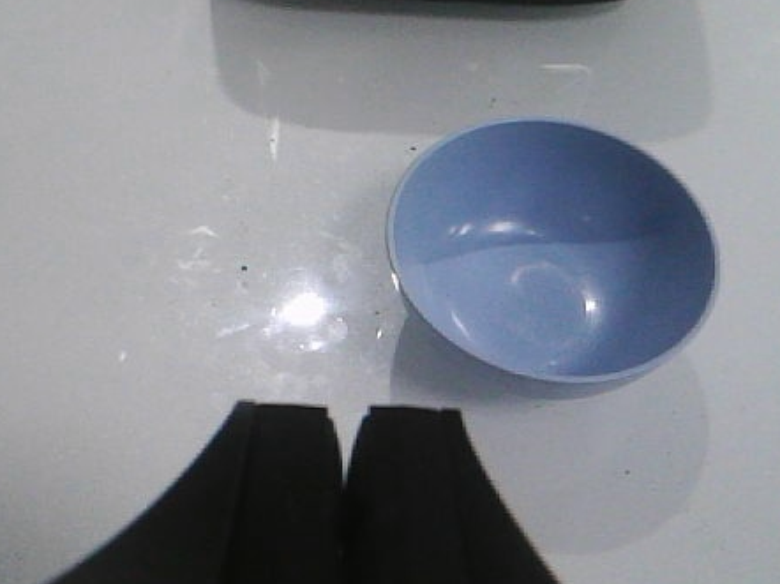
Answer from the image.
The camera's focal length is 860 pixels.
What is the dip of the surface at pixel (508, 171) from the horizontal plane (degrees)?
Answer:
66
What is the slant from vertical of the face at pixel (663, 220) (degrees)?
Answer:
21
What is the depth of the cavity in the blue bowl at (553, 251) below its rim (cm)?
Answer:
5.0
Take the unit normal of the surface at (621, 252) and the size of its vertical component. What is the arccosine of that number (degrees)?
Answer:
49
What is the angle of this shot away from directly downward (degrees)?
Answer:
33
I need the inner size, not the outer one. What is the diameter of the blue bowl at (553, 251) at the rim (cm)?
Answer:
12.5
